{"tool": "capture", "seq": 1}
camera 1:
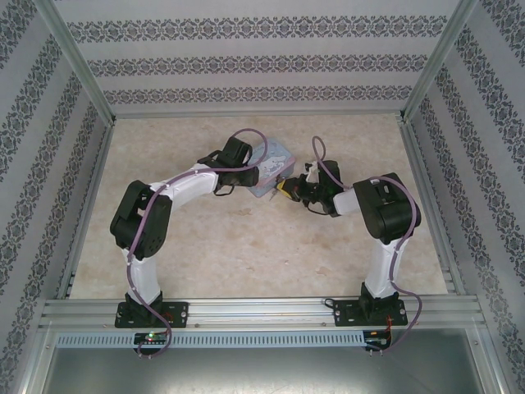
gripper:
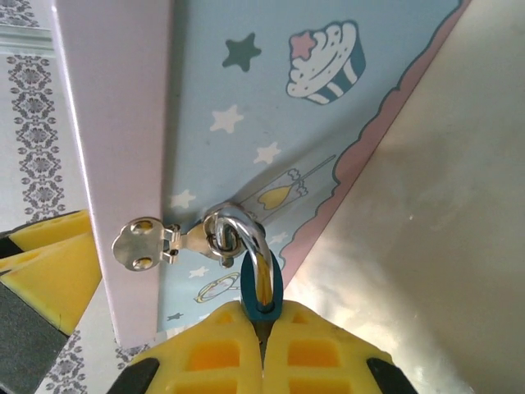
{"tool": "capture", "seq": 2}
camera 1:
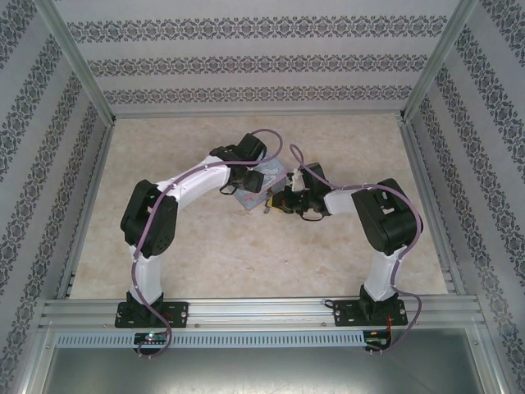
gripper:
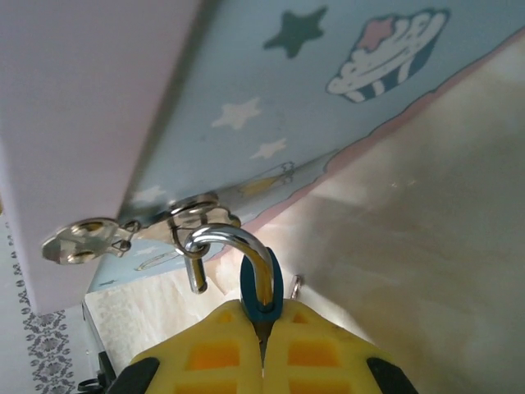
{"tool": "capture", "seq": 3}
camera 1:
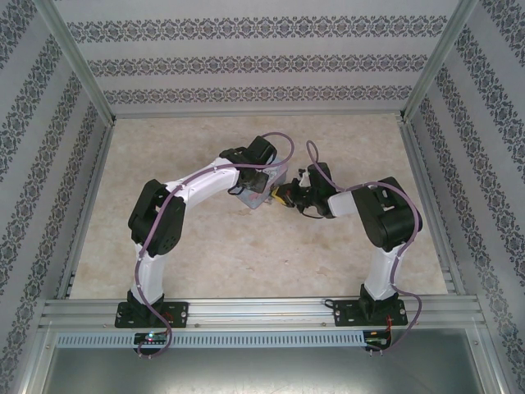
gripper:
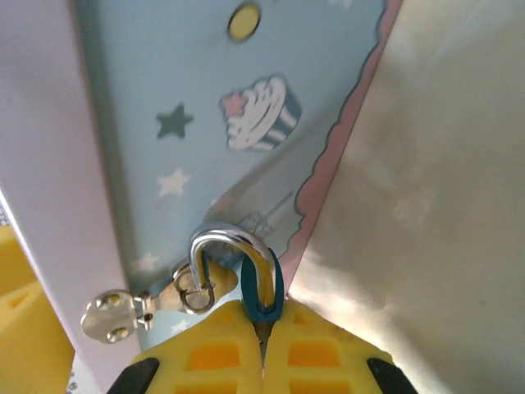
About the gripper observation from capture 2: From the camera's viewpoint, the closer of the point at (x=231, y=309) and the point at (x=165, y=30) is the point at (x=165, y=30).
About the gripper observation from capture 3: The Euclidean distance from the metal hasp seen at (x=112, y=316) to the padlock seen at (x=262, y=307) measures 3.8 cm.
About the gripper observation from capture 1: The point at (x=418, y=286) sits 8.4 cm from the camera.
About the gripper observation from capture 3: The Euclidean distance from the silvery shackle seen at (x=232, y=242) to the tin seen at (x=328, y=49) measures 4.7 cm.
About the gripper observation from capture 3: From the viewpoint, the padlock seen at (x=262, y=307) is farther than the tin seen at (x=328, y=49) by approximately 2.1 cm.
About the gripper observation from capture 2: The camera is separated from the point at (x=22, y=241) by 6.1 cm.
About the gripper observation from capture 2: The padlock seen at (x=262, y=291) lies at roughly 8.2 cm from the camera.
